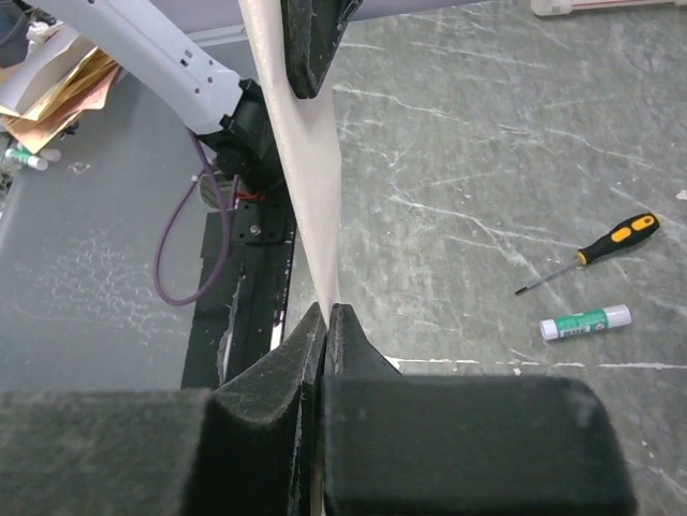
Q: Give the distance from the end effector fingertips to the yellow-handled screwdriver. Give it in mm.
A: 432 mm
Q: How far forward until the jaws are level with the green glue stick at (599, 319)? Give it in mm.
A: 161 mm
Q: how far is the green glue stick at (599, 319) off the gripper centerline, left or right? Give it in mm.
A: right: 246 mm
